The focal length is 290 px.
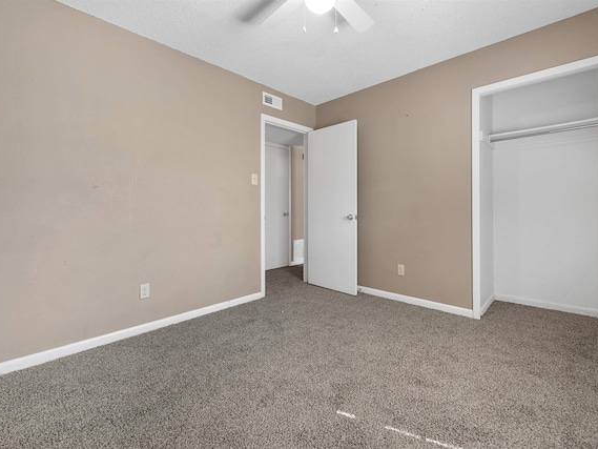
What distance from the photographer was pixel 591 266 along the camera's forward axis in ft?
8.18

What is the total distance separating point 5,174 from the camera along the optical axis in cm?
176

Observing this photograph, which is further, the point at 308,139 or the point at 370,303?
the point at 308,139

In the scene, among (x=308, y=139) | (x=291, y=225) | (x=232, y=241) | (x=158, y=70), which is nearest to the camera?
(x=158, y=70)

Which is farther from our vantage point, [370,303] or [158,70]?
[370,303]

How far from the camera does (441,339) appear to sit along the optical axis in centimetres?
213

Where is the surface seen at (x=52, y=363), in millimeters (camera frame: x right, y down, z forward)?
(-1578, 889, 1871)

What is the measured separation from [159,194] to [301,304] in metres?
1.69

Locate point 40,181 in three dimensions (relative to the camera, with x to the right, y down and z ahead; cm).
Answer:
(-165, -27, 187)

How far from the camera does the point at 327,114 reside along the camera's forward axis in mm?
3658

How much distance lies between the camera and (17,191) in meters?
1.79

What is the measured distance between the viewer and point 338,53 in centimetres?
250

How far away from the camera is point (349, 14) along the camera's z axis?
1.73 m

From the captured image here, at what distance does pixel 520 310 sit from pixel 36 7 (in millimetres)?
4432

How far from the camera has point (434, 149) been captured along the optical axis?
275 centimetres

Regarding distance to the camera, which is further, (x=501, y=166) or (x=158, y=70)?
(x=501, y=166)

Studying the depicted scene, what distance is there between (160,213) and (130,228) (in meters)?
0.25

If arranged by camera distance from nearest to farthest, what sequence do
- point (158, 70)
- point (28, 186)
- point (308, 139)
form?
point (28, 186) → point (158, 70) → point (308, 139)

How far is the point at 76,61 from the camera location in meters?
2.00

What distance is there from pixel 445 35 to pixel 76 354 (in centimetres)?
358

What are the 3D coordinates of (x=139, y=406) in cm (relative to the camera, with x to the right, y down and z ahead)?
(-79, 90, 143)

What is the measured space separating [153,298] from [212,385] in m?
1.10

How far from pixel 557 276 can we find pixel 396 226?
5.04 feet
